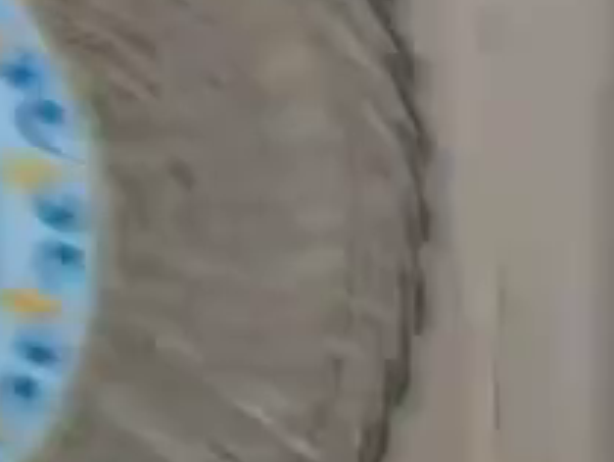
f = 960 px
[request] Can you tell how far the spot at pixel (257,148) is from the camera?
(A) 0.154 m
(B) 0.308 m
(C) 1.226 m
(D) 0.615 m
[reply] (B)
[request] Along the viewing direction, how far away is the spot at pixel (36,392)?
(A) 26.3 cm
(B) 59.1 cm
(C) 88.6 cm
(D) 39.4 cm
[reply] (A)
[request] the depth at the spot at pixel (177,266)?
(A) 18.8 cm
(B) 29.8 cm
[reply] (B)
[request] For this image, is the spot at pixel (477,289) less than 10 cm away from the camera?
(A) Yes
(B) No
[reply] (B)
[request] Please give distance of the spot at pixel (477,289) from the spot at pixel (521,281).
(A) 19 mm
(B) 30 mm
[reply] (A)
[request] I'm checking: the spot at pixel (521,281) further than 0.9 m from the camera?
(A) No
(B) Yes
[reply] (A)
